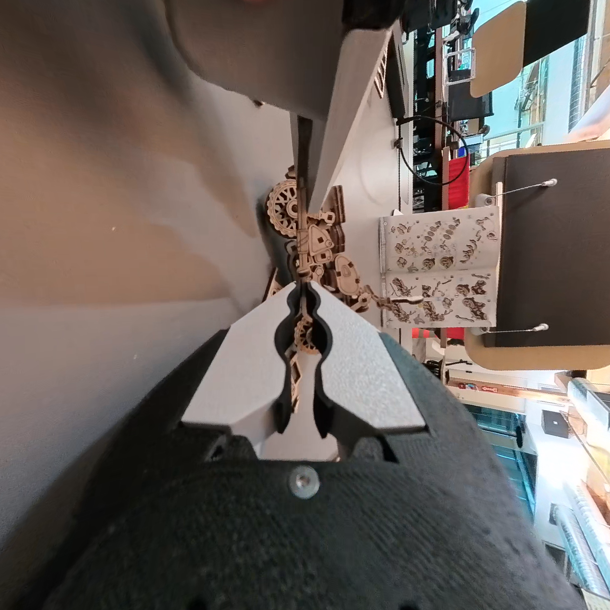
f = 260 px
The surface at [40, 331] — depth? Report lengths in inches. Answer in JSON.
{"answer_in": 3.0}

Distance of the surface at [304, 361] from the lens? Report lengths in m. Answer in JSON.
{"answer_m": 0.209}

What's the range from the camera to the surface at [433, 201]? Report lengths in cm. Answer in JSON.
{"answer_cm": 164.2}

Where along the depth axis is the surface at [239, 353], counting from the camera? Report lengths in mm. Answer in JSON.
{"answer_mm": 85}

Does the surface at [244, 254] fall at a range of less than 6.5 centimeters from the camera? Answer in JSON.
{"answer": false}

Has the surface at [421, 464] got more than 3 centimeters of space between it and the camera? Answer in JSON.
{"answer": true}

